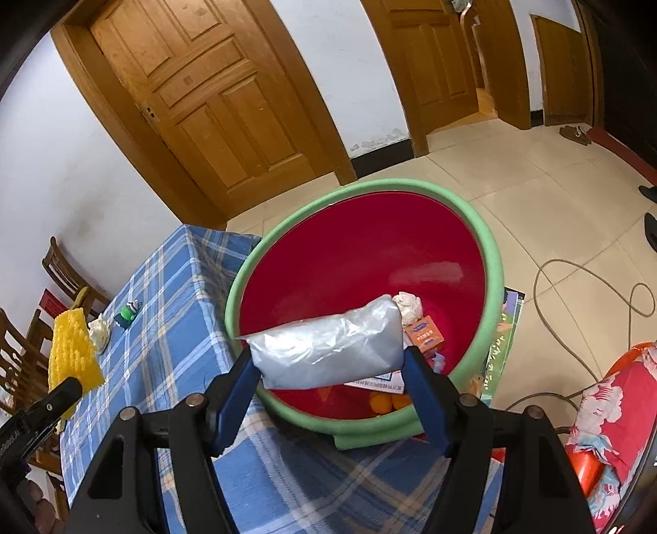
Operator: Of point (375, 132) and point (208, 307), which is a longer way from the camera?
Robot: point (375, 132)
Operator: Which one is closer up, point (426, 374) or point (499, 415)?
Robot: point (499, 415)
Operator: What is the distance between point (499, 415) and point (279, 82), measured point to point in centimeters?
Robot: 144.3 cm
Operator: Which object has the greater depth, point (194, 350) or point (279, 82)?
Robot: point (279, 82)
